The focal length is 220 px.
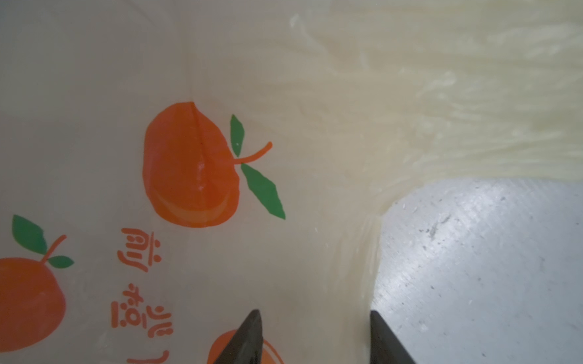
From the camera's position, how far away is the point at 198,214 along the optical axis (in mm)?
138

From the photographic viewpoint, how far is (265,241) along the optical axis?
0.434 ft

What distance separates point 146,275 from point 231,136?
0.104 metres

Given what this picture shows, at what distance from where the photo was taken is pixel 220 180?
5.26 inches

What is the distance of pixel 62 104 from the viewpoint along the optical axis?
159mm

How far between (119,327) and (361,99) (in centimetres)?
20.2

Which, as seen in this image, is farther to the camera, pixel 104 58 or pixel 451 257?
pixel 104 58

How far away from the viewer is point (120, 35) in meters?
0.149

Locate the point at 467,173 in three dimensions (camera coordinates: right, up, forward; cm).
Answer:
(8.8, 0.4, 10.3)

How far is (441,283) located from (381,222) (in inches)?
1.67

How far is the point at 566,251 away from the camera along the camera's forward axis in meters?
0.097

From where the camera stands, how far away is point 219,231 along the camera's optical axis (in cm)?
13.7

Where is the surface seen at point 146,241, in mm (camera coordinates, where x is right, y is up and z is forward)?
(-92, -37, 149)

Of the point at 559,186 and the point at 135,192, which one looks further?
the point at 135,192

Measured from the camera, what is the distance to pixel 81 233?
15.6 cm

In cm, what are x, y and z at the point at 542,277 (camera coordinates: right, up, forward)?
(12.8, -4.5, 9.9)

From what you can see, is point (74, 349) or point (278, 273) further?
point (74, 349)

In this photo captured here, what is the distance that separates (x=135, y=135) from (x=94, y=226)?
62 millimetres

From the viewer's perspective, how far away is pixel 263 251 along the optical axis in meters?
0.133

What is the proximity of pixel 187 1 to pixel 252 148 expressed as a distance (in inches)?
3.27
